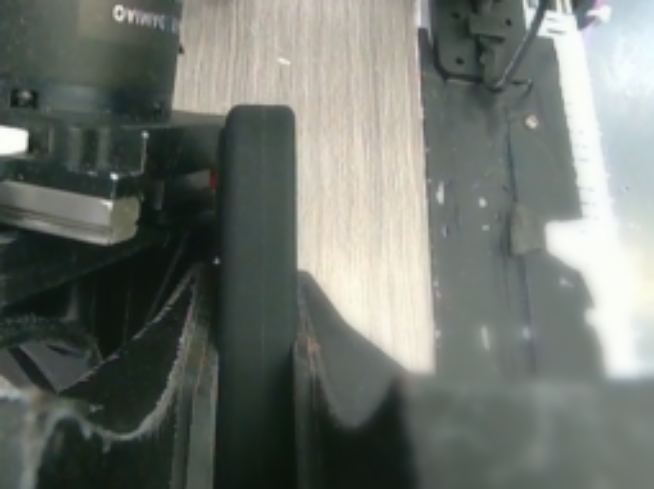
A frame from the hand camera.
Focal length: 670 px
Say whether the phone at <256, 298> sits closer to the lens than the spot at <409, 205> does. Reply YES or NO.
YES
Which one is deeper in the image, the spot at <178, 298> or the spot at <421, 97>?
spot at <421, 97>
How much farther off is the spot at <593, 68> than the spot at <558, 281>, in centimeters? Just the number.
6.8
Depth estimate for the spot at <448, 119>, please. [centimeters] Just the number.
45.8
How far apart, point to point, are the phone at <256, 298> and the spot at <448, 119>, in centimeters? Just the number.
38.1
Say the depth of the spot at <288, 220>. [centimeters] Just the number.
10.4
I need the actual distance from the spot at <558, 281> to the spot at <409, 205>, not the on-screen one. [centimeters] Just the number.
10.4
